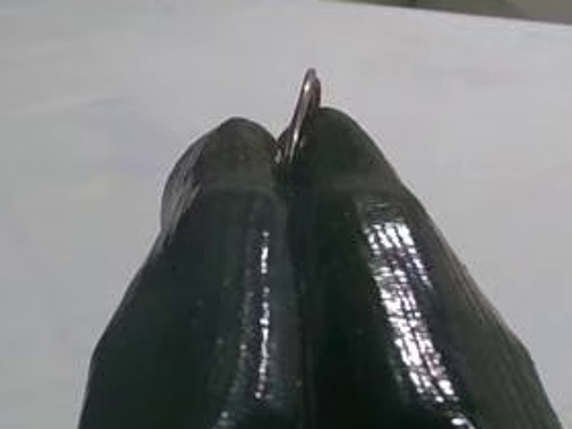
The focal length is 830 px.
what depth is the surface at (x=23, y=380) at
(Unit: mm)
277
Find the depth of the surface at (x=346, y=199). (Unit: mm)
74
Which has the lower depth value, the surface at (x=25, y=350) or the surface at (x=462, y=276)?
surface at (x=462, y=276)
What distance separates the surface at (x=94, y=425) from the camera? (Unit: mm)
63
